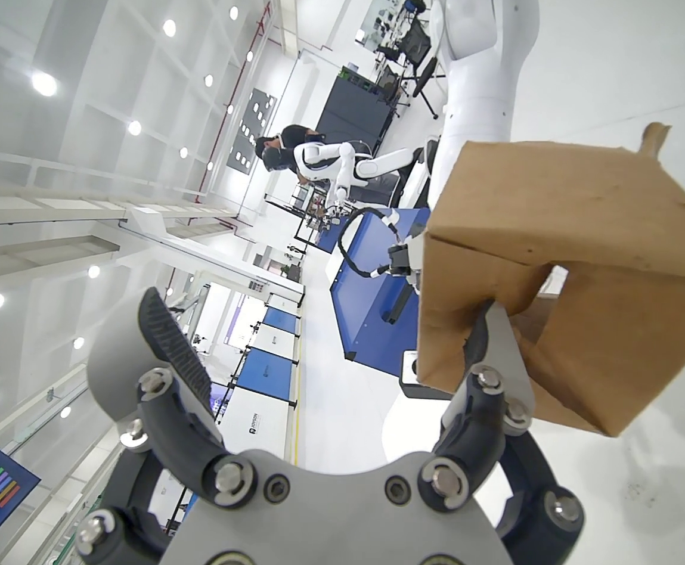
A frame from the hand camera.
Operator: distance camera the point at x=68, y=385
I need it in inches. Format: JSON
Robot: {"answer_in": 160.0}
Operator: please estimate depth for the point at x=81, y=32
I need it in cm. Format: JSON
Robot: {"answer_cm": 453.0}
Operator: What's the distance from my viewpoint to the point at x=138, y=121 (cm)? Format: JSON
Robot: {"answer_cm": 660.3}
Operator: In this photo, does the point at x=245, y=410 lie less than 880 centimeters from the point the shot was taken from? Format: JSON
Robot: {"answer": true}
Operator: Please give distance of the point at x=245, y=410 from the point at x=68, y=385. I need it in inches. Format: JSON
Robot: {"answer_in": 113.7}
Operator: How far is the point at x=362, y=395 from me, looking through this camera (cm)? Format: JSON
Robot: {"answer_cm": 257.6}
